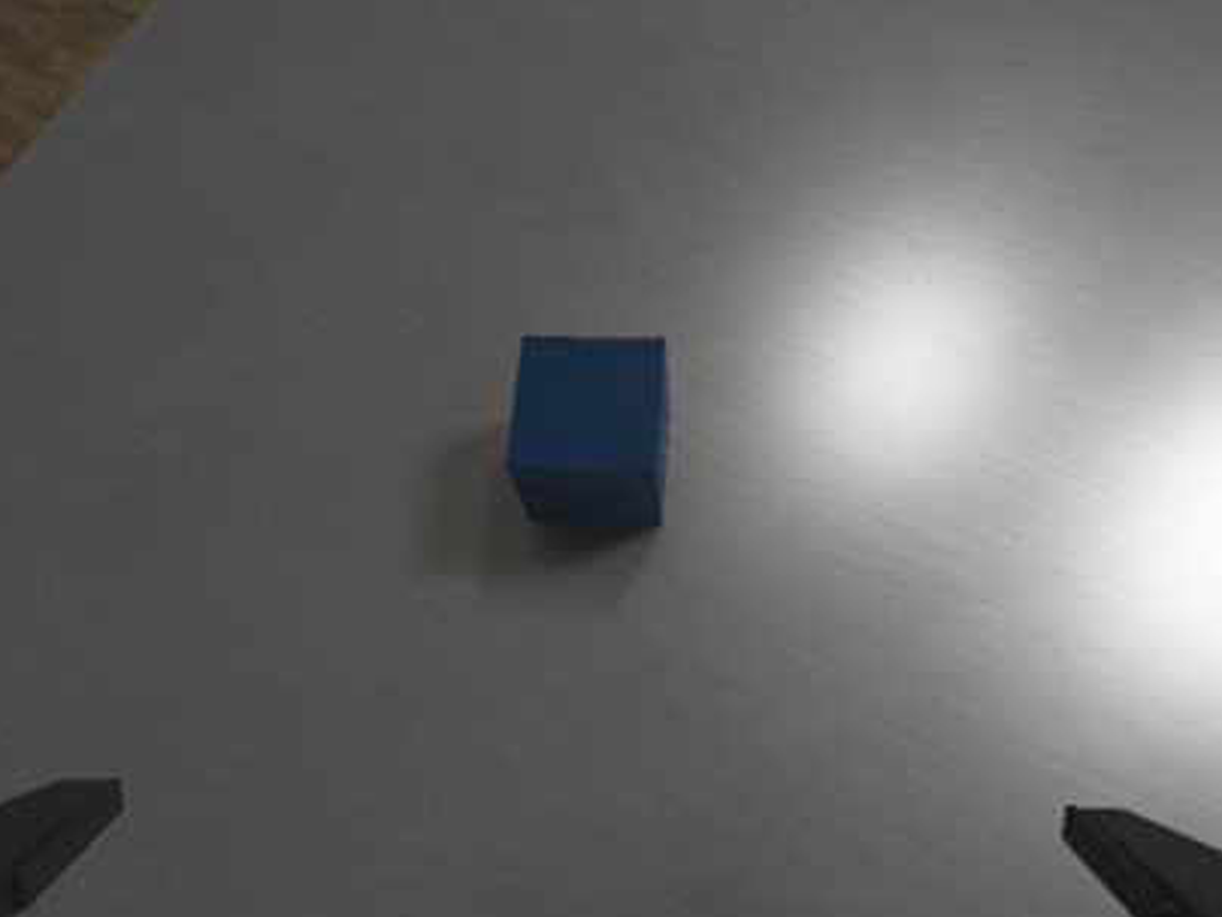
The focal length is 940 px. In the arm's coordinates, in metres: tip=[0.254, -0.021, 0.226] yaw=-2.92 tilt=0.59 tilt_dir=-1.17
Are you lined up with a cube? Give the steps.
Cube: at (591, 431)
Going straight down, the gripper lands at: (661, 864)
Gap right in the picture ≈ -0.020 m
Gap up in the picture ≈ 0.126 m
Picture right, in the arm's axes = (cos(yaw), sin(yaw)) = (cos(-2.92), sin(-2.92)) = (-0.976, -0.220)
Picture up, in the arm's axes = (-sin(yaw), cos(yaw)) = (0.220, -0.976)
Move = gap right × picture right + gap up × picture up = -0.020 × (-0.976, -0.220) + 0.126 × (0.220, -0.976) = (0.047, -0.119) m
Goal = tip + move = (0.254, -0.021) + (0.047, -0.119) = (0.301, -0.140) m
Length of the move = √(0.047² + (-0.119)²) = 0.128 m
Lined up (within 0.02 m)? 0.128 ≥ 0.02, so no
